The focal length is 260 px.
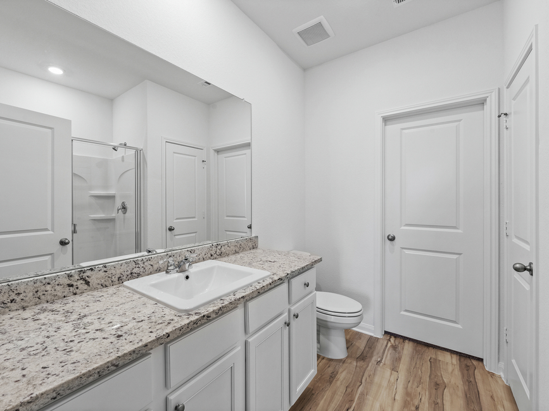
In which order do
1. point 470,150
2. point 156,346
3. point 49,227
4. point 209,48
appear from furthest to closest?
point 470,150 > point 209,48 > point 49,227 > point 156,346

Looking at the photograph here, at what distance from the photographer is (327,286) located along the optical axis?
103 inches

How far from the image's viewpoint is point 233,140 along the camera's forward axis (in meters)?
1.85

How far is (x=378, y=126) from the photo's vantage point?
230 cm

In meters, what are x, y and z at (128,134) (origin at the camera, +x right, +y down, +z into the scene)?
(-0.71, -0.35, 1.24)

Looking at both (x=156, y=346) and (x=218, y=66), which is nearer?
(x=156, y=346)

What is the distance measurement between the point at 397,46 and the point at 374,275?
1999 mm

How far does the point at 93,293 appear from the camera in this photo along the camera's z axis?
103cm

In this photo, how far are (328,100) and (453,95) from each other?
40.6 inches

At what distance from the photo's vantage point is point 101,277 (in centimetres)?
109

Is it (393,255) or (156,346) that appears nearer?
(156,346)

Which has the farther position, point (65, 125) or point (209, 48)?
point (209, 48)

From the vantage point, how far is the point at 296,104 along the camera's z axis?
261cm

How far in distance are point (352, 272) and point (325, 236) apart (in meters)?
0.43

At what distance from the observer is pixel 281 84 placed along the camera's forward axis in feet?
7.80

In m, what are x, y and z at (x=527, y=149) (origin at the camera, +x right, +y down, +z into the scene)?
(1.29, -0.29, 1.35)

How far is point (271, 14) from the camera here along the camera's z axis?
6.45 feet

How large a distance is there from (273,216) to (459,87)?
5.73 feet

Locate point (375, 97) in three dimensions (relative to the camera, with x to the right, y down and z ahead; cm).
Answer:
(90, -97, 233)

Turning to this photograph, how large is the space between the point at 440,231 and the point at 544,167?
1116 mm

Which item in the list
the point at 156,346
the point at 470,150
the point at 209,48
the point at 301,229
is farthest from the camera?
the point at 301,229

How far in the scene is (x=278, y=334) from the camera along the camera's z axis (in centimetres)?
132

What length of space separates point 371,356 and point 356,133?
1892 mm
